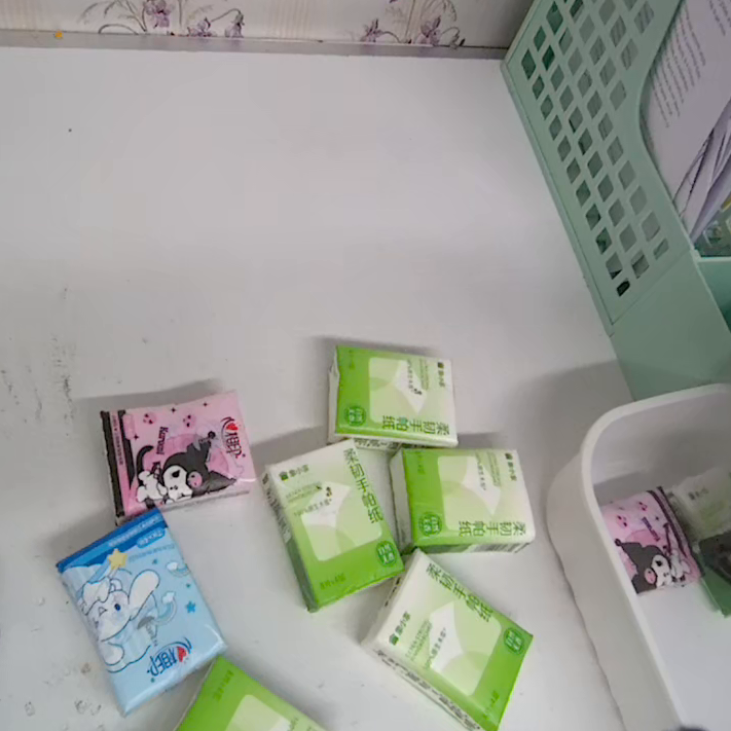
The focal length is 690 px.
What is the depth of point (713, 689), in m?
0.400
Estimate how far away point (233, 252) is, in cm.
46.0
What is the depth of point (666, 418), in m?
0.417
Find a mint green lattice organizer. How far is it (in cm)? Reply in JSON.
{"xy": [675, 320], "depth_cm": 44.2}
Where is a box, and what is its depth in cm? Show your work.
Location: (457, 491)
Edge pixels: (393, 500), (530, 500)
Apparent size = 530 - 393 = 137 px
True size ≈ 7.9 cm
Depth = focal length * true size / apparent size = 690 * 7.9 / 137 = 39.8 cm
